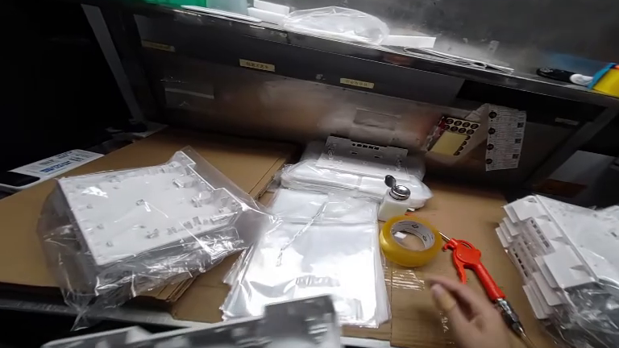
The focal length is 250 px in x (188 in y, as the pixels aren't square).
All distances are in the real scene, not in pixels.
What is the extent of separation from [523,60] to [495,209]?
467 millimetres

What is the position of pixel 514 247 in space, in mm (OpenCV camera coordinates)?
(413, 204, 440)

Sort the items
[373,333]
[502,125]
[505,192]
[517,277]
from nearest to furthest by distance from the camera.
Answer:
[373,333] < [517,277] < [502,125] < [505,192]

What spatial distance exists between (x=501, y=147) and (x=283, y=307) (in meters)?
0.611

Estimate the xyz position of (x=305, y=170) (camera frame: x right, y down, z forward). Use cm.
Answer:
(-0.7, -1.1, 59.4)

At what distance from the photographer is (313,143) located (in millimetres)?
702

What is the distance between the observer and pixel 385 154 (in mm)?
663

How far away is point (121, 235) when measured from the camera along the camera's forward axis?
0.386 m

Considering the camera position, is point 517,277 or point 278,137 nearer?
point 517,277

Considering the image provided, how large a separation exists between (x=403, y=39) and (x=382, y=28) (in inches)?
1.73

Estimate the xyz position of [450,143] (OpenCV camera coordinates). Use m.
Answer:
(0.371, -0.107, 0.604)

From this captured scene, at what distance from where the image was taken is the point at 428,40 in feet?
1.325

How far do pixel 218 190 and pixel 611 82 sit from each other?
71.3cm

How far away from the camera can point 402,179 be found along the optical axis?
566mm

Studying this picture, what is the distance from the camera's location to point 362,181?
0.565 metres

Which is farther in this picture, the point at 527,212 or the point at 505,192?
the point at 505,192

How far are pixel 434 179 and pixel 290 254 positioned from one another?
484mm

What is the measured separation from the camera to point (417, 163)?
67.1 centimetres

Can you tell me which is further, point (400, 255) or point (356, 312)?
point (400, 255)

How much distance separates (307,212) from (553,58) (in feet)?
2.172

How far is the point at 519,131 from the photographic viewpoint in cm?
50.0

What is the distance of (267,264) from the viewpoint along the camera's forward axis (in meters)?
0.431

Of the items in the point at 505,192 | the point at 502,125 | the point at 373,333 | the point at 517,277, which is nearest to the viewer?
the point at 373,333
